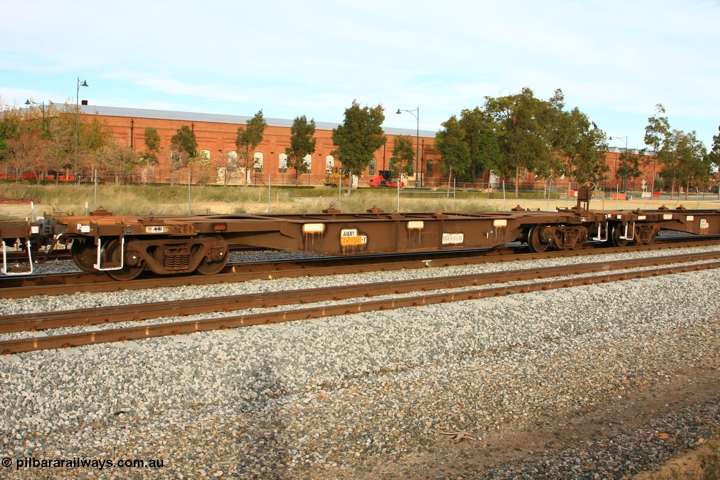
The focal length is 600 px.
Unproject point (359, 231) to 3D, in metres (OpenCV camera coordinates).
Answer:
(-0.02, -0.18, 12.59)

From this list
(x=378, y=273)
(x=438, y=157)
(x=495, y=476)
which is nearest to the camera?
(x=495, y=476)

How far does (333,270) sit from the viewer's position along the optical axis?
12094 mm

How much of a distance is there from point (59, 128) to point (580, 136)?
150ft

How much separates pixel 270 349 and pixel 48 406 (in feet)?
7.53

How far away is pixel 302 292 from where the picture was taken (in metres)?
9.47

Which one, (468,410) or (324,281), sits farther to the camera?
(324,281)

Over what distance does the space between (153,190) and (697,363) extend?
25912 millimetres

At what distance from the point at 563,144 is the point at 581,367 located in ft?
177

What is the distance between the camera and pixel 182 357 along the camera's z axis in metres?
6.26

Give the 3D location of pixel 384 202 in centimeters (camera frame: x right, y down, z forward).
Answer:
(122, -188, 2992)

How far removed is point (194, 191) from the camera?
30.7 metres

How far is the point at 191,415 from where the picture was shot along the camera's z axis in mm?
5363

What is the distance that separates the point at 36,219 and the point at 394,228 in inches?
271

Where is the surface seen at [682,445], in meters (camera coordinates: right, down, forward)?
(2.74, 1.75, 5.10)

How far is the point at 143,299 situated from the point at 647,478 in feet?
23.9

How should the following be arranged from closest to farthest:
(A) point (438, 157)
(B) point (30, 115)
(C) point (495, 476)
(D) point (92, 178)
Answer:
(C) point (495, 476) < (D) point (92, 178) < (B) point (30, 115) < (A) point (438, 157)

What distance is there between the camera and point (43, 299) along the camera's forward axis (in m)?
8.99

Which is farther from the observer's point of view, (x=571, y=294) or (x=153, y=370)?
(x=571, y=294)

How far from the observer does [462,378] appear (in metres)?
6.56

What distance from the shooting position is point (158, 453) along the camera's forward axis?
15.4 feet

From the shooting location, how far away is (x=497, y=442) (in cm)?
518

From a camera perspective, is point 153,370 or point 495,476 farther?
point 153,370
